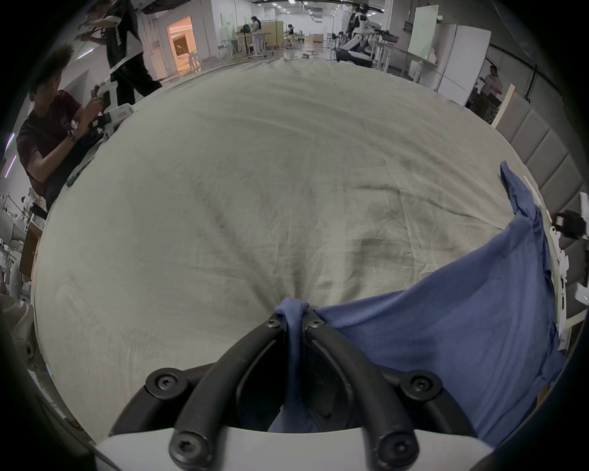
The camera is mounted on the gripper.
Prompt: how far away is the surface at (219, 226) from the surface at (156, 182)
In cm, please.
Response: About 11.5 cm.

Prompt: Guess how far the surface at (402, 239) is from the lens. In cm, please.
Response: About 11.7 cm.

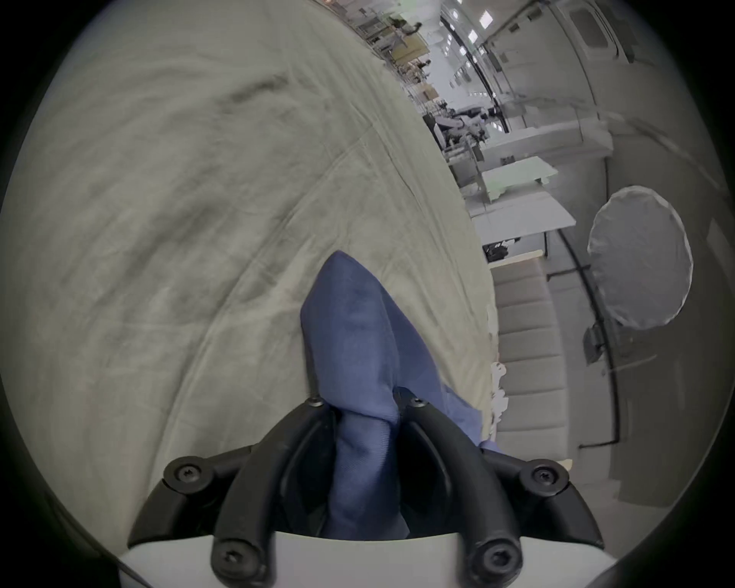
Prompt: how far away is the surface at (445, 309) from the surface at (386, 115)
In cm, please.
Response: About 32.4 cm.

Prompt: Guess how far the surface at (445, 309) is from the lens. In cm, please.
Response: About 29.2 cm.

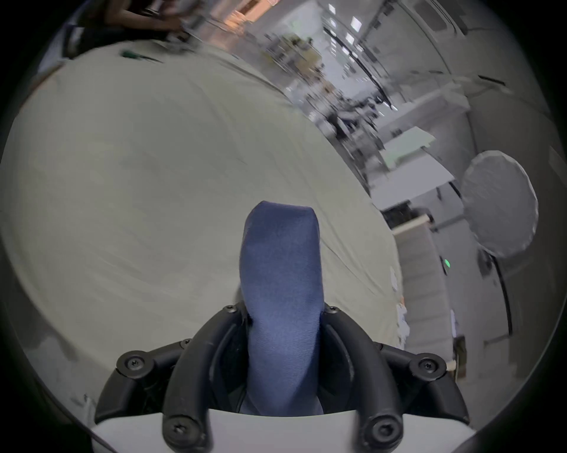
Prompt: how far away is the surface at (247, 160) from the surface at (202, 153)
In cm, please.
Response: About 10.6 cm.

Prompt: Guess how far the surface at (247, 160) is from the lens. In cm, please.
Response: About 34.9 cm.

